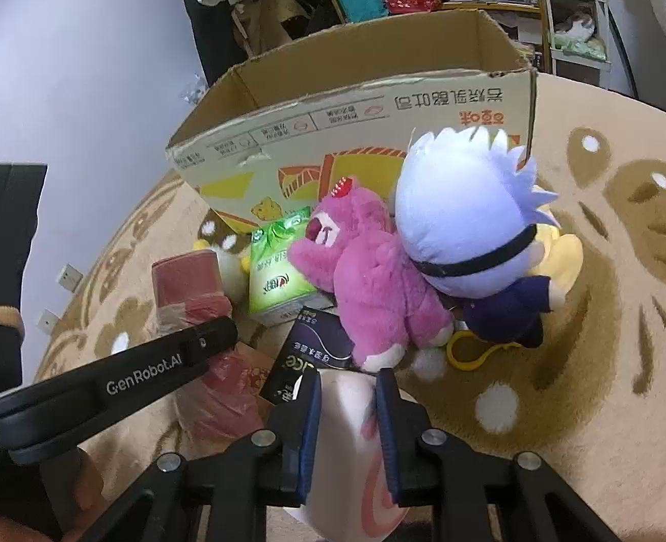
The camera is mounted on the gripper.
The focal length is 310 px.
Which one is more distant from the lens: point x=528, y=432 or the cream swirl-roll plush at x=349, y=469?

Point x=528, y=432.

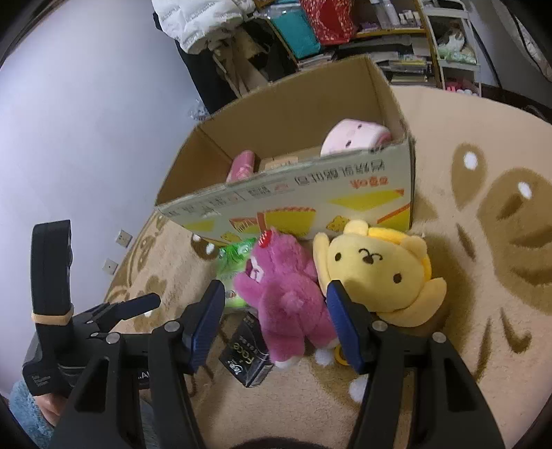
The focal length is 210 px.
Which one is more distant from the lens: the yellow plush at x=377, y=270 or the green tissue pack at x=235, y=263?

The green tissue pack.

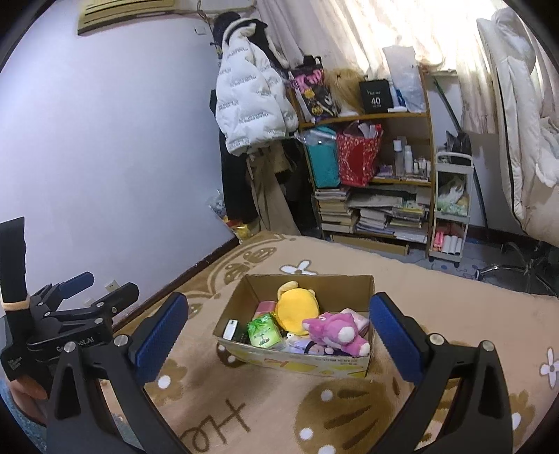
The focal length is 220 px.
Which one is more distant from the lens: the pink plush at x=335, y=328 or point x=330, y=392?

Point x=330, y=392.

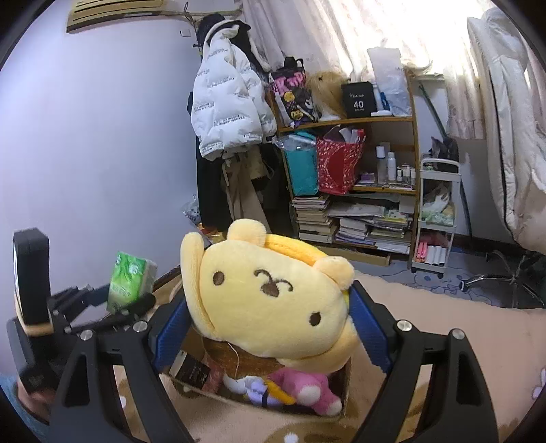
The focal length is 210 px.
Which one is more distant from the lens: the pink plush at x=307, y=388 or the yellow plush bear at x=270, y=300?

The pink plush.

